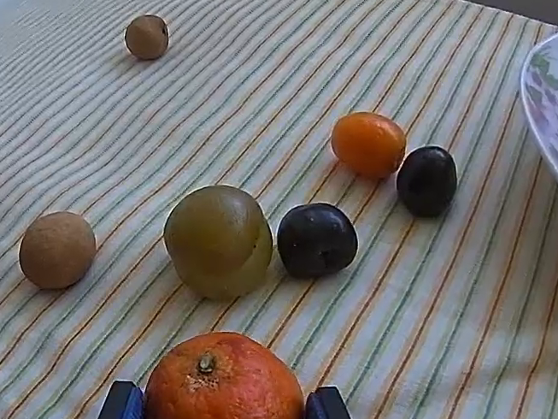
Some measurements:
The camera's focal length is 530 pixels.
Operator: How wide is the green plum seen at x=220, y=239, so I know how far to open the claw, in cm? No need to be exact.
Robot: Looks like 3 centimeters.
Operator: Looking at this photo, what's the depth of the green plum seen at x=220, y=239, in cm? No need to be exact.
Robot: 15 centimeters, roughly.
